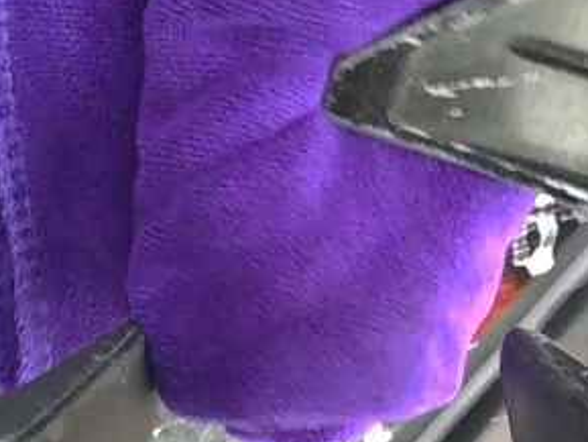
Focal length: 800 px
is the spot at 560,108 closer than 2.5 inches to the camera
No
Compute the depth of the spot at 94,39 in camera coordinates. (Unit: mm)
156 millimeters
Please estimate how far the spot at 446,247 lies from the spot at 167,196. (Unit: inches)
2.1 inches
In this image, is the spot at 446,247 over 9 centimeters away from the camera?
Yes
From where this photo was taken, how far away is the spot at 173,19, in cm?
14.1 centimeters
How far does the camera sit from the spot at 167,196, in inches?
5.7 inches
